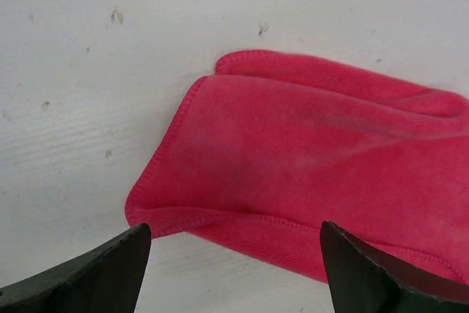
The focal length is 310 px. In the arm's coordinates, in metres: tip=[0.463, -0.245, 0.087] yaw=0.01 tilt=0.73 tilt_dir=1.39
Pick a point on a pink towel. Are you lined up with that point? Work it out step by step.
Pink towel: at (281, 144)
Going straight down, the gripper lands at: (223, 198)
Offset right in the picture ≈ 0.036 m
Offset up in the picture ≈ 0.037 m
Picture right, in the arm's axes = (cos(yaw), sin(yaw)) = (cos(0.01), sin(0.01)) = (1.000, 0.010)
Picture up, in the arm's axes = (-sin(yaw), cos(yaw)) = (-0.010, 1.000)
Move = offset right × picture right + offset up × picture up = 0.036 × (1.000, 0.010) + 0.037 × (-0.010, 1.000) = (0.036, 0.037) m
Goal = tip + move = (0.463, -0.245) + (0.036, 0.037) = (0.499, -0.208) m
Length of the move = √(0.036² + 0.037²) = 0.052 m
Lined up (within 0.02 m)? 0.052 ≥ 0.02, so no
